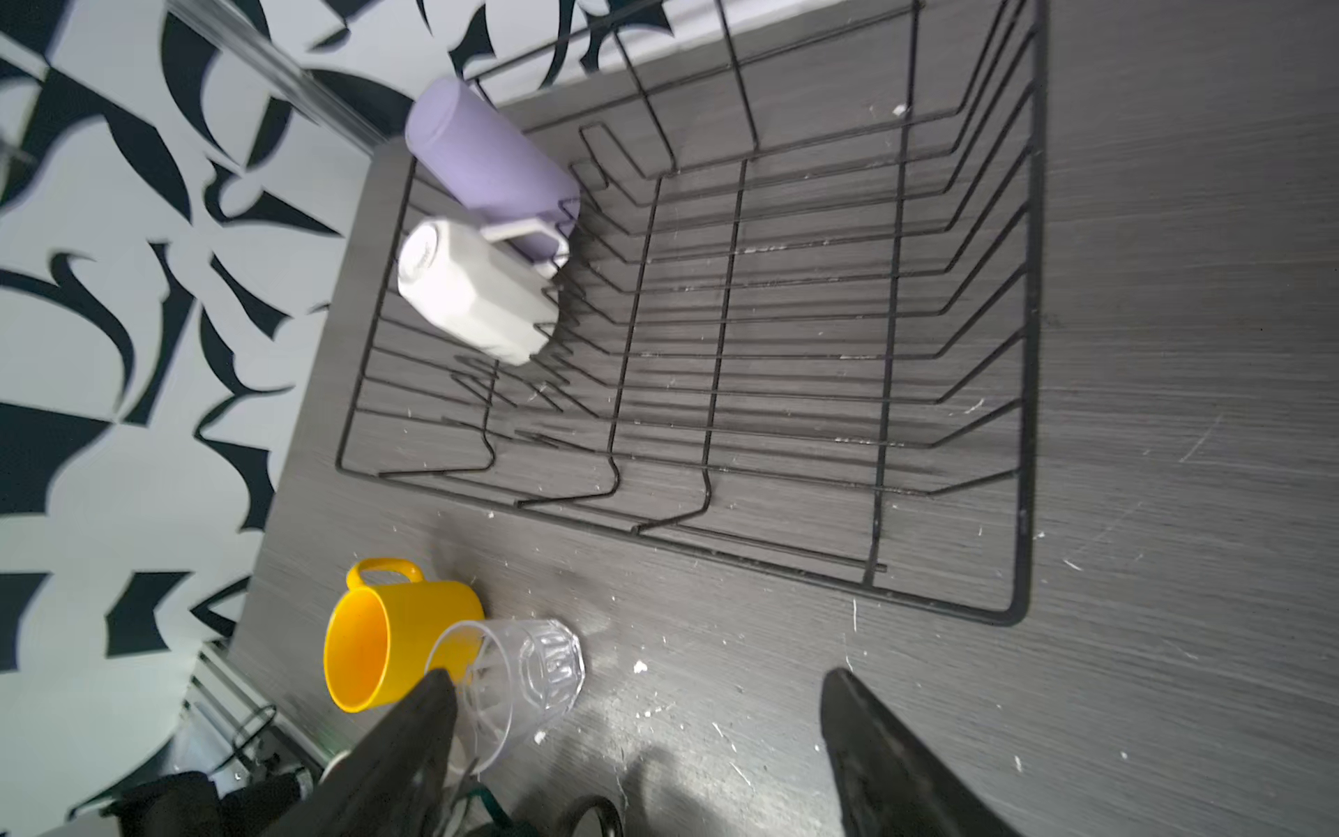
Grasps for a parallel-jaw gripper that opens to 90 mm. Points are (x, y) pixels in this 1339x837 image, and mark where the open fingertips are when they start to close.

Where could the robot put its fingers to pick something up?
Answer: [[513, 603], [531, 752]]

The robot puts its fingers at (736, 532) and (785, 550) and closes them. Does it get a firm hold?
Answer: No

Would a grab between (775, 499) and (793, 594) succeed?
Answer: Yes

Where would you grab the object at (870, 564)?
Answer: [[797, 524], [797, 574]]

